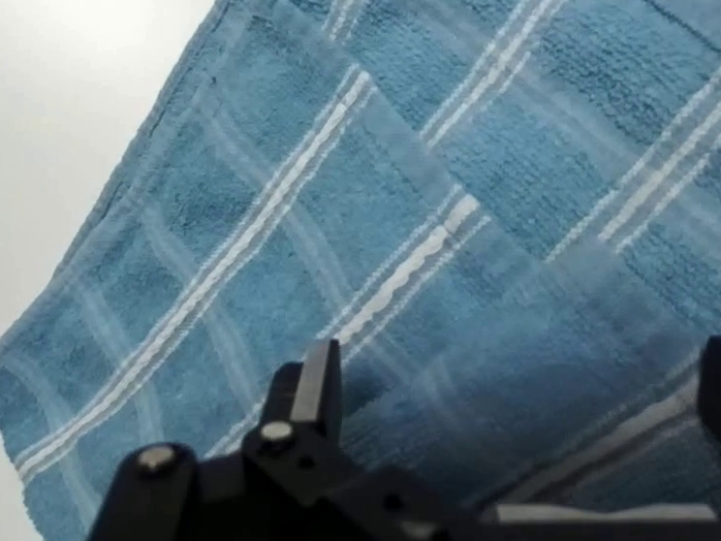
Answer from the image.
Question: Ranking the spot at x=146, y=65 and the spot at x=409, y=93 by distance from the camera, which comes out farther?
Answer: the spot at x=146, y=65

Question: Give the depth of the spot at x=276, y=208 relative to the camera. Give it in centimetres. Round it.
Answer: about 23 centimeters

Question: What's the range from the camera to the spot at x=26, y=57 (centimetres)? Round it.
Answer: about 33 centimeters

